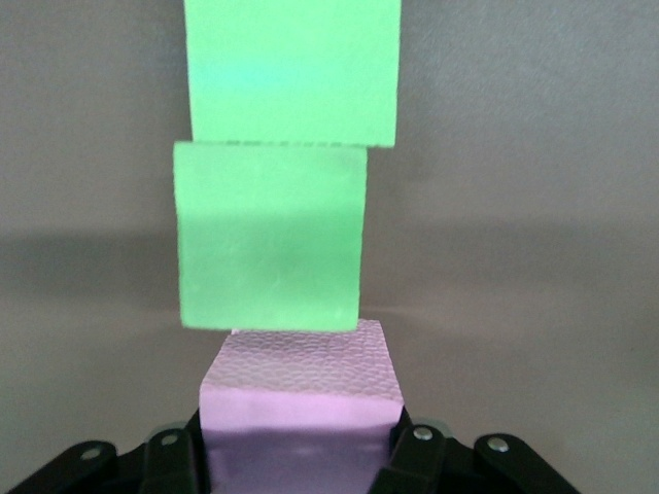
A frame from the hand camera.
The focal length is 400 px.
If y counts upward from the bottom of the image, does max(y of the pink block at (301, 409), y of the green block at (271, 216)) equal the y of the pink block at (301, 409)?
no
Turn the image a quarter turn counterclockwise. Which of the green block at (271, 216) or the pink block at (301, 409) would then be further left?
the green block
